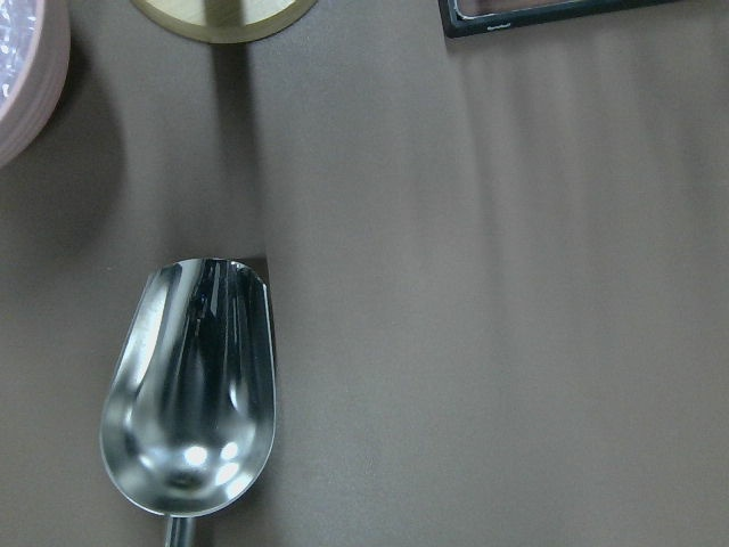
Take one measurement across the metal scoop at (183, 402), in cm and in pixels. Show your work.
Physical size ≈ 9.6 cm
Opposite edges: (105, 402), (276, 402)
Size in pixels = 276 - 105 = 171 px
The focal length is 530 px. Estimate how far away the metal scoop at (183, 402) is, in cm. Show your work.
Distance = focal length * physical size / size in pixels = 530 * 9.6 / 171 = 29.8 cm
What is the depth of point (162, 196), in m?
0.333
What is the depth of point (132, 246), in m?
0.331
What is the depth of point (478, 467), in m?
0.350
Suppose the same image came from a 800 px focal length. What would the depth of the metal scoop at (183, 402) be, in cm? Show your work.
Distance = focal length * physical size / size in pixels = 800 * 9.6 / 171 = 44.9 cm
